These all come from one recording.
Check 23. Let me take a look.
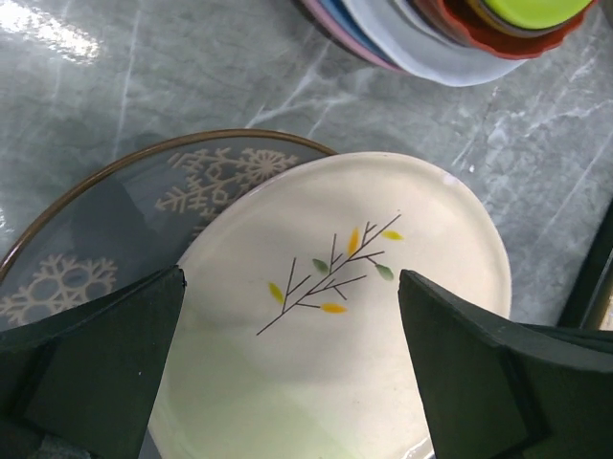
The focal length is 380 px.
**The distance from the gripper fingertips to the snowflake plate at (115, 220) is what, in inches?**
3 inches.

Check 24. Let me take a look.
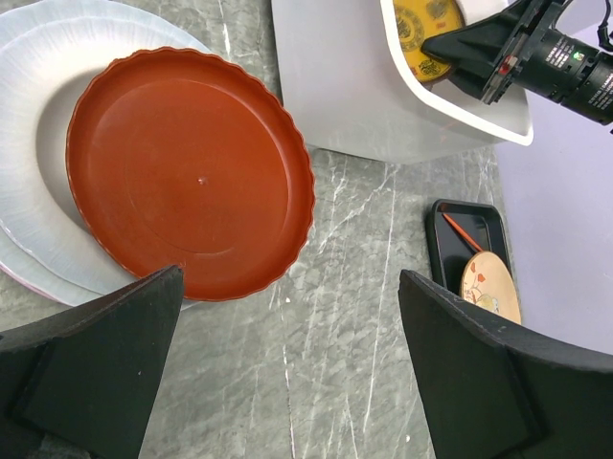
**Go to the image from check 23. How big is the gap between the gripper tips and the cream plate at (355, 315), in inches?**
3 inches.

